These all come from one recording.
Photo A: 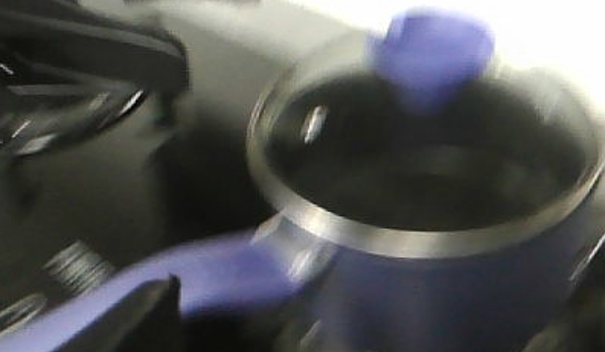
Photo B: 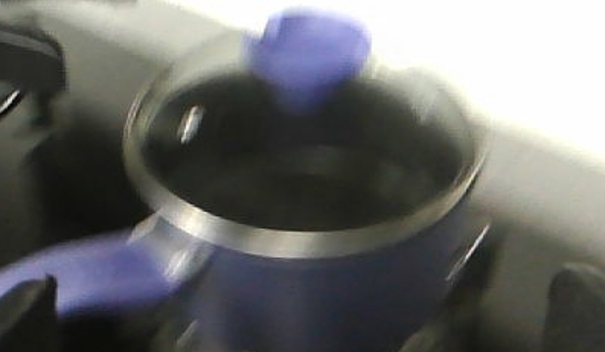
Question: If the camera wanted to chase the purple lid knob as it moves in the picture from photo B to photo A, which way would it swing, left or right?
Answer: Right

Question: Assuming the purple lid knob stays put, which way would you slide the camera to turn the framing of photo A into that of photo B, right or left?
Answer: Right

